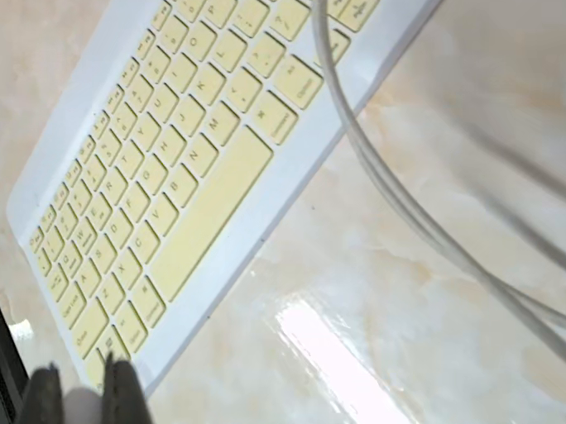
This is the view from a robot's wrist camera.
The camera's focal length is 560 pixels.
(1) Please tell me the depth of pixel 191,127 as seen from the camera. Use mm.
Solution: 262
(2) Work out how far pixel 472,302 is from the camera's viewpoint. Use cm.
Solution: 20.8
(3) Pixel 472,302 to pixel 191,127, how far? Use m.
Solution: 0.122
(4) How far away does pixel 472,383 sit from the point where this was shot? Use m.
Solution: 0.209
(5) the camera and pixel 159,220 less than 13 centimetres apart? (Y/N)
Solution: N.
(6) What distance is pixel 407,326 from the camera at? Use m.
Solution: 0.218
